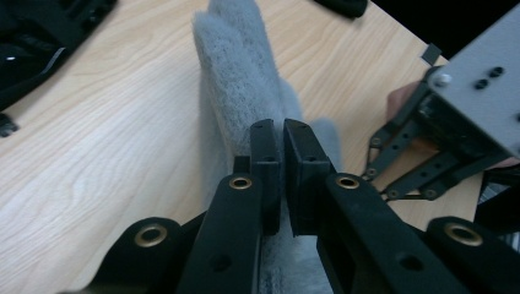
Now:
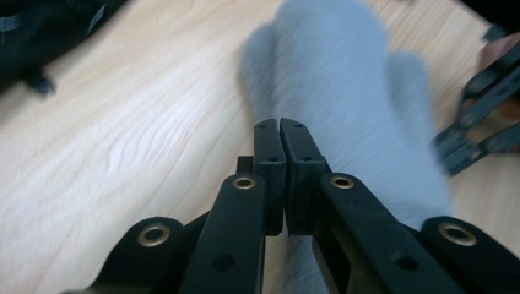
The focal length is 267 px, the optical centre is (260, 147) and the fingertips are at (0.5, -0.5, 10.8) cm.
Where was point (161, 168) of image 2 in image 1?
[123, 197]
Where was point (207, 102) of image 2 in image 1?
[164, 135]
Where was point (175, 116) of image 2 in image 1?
[134, 150]
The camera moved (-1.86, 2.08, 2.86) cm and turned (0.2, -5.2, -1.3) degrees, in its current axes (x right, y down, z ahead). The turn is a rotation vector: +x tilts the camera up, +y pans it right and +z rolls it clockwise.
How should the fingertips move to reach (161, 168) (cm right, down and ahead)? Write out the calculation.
Same point in image 1: (123, 197)
Lens distortion: small
With the camera's turn undone = (123, 197) rotated by (-0.2, 5.2, 1.3) degrees = (151, 193)
Disparity in y = 193 - 168 = 25 px
Pixels from centre = 193 - 147 = 46 px
Depth = (focal length · move down - pixels from centre · move ahead) / disparity = (267 · 2.08 - 46 · 2.86) / 25 = (555.36 - 131.56) / 25 = 423.8 / 25 = 17.0 cm
Right of the camera = (x - centre x) · depth / focal length = (161 - 260) · 17.0 / 267 = -6.3 cm
Down from the camera = (y - centre y) · depth / focal length = (168 - 147) · 17.0 / 267 = 1.3 cm
From the fingertips = (right, down, depth) - fingertips = (-6.3, 1.3, 17.0) - (0.5, -0.5, 10.8) = (-6.8, 1.8, 6.2) cm
Would the fingertips close on that exact spot? no
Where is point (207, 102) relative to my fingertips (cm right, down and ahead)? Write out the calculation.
Same point in image 1: (164, 135)
Lens distortion: small
With the camera's turn undone = (164, 135) rotated by (-0.2, 5.2, 1.3) degrees = (191, 134)
Disparity in y = 134 - 102 = 32 px
Pixels from centre = 134 - 147 = -13 px
Depth = (focal length · move down - pixels from centre · move ahead) / disparity = (267 · 2.08 - (-13) · 2.86) / 32 = (555.36 - (-37.18)) / 32 = 592.54 / 32 = 18.5 cm
Right of the camera = (x - centre x) · depth / focal length = (207 - 260) · 18.5 / 267 = -3.7 cm
Down from the camera = (y - centre y) · depth / focal length = (102 - 147) · 18.5 / 267 = -3.1 cm
From the fingertips = (right, down, depth) - fingertips = (-3.7, -3.1, 18.5) - (0.5, -0.5, 10.8) = (-4.2, -2.6, 7.7) cm
Would the fingertips close on that exact spot? no
